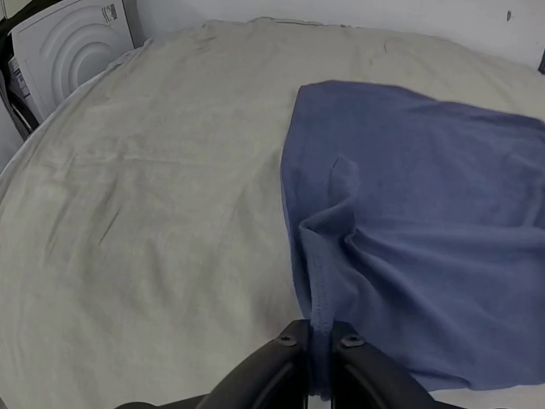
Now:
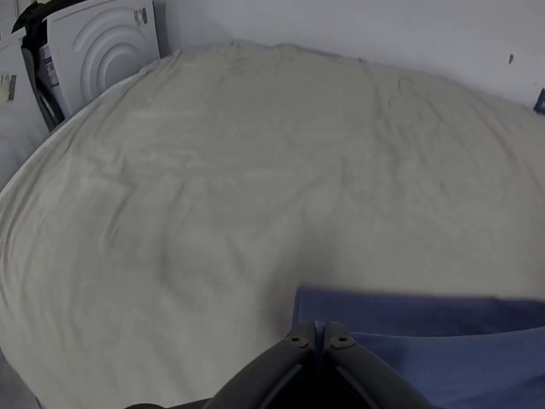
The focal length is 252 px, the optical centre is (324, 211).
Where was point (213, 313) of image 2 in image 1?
[135, 338]
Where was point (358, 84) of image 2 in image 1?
[336, 46]
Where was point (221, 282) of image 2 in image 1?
[144, 300]
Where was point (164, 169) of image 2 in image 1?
[106, 165]
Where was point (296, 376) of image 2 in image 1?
on the gripper
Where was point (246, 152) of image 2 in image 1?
[192, 132]
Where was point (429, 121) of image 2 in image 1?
[420, 78]
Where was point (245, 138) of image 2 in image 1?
[194, 117]
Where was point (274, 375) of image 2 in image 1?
on the gripper
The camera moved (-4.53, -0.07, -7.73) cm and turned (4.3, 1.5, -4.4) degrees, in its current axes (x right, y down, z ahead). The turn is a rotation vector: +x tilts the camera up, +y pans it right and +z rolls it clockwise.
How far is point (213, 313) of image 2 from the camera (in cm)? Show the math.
Match in image 1: (135, 338)
Lens distortion: too large to triangulate
Estimated depth: about 19.7 cm
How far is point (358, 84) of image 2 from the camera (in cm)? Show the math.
Match in image 1: (336, 46)
Lens distortion: too large to triangulate
Estimated depth: about 58.6 cm
